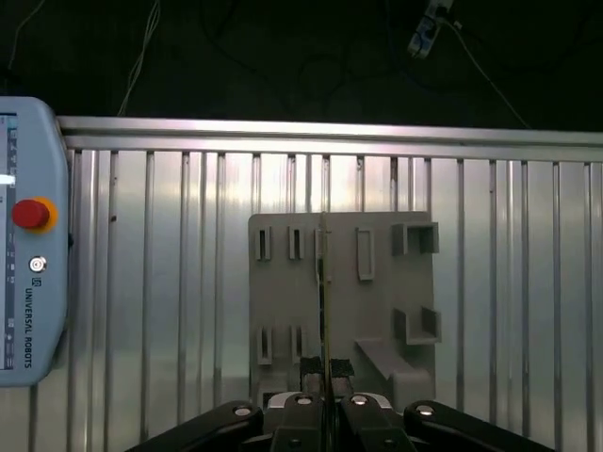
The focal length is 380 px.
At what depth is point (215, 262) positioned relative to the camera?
1.376 feet

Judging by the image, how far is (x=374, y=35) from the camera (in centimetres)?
127.4

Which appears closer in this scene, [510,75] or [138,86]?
[138,86]

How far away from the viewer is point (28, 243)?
37.5cm

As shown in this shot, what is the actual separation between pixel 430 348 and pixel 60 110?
1327 mm

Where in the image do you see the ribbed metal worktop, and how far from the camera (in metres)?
(171,283), 0.415 metres

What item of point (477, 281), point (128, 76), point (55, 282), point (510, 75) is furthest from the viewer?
point (510, 75)

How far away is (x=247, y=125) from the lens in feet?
1.40

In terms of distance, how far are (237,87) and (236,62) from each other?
0.276ft

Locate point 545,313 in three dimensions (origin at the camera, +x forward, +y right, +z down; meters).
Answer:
(0.438, 0.291, 0.097)

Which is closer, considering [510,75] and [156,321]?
[156,321]

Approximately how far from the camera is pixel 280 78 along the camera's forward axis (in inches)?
49.17

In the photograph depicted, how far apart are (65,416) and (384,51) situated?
1318mm

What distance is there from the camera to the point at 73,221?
16.19 inches

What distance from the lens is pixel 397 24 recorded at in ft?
4.20

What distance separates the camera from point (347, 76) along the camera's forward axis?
4.144 ft

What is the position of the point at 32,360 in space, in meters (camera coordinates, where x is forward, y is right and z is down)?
(0.372, -0.270, 0.130)

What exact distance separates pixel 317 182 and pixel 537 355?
0.33 m

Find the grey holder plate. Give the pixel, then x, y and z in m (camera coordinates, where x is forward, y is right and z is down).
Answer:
(377, 312), at (0.419, 0.087, 0.090)
